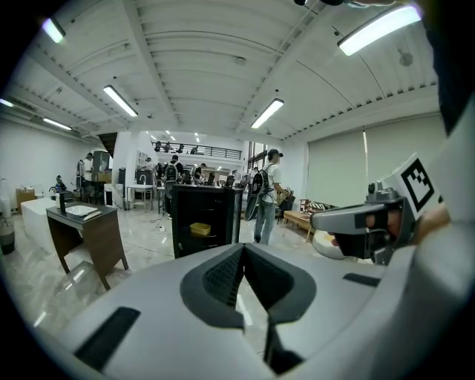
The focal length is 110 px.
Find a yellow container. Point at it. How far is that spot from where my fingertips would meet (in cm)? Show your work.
Where the fingertips would meet: at (246, 240), depth ≈ 11.0 cm
Yellow container: at (198, 228), depth ≈ 88.9 cm
Forward = object depth − fingertip depth = 88.9 − 11.0 = 77.9 cm
Right of the fingertips ≈ -34.9 cm
Down from the fingertips ≈ 27.9 cm
Total distance = √(forward² + right² + down²) = √(77.9² + (-34.9)² + 27.9²) = 89.8 cm
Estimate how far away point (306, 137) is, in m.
2.988
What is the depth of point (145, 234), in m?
1.682
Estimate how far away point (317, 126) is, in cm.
248.6
